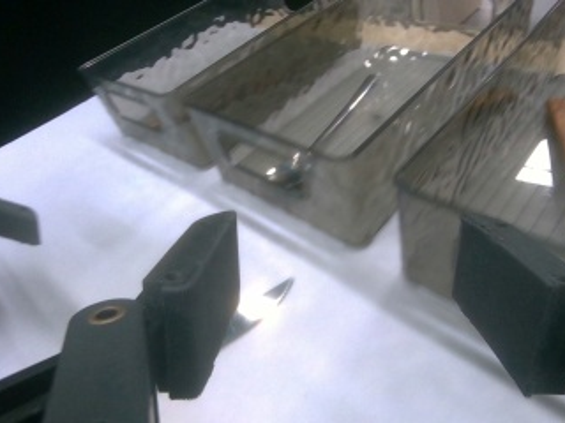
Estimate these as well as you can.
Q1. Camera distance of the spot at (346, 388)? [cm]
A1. 19.0 cm.

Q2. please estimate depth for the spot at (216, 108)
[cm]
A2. 29.9 cm.

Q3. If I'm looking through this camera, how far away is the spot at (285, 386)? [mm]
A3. 199 mm.

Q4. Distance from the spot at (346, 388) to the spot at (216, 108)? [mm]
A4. 217 mm.

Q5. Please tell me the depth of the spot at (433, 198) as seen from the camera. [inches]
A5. 6.4 in.

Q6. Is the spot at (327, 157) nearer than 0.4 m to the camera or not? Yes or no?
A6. Yes.

